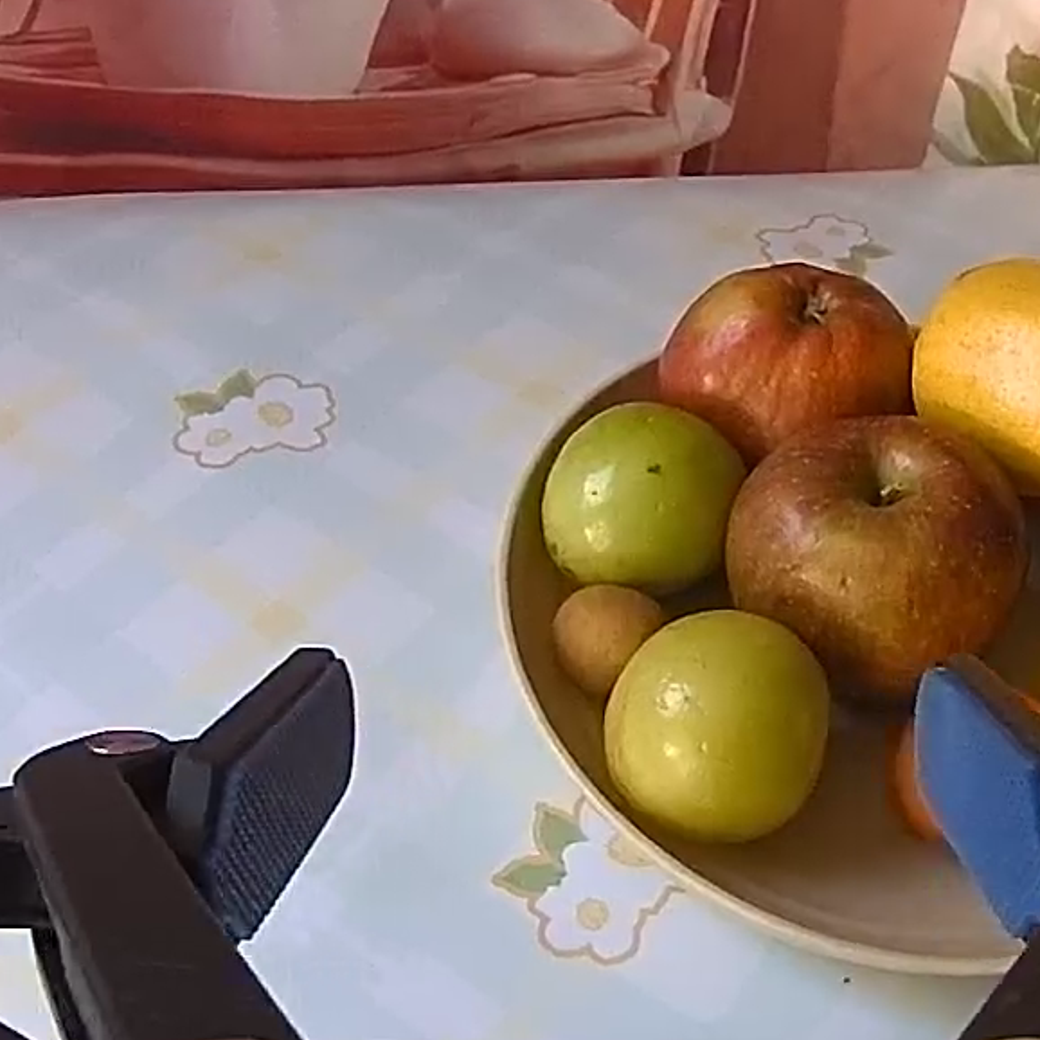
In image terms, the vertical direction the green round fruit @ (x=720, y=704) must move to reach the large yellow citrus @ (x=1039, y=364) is up.
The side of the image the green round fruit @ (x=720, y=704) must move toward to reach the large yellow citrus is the right.
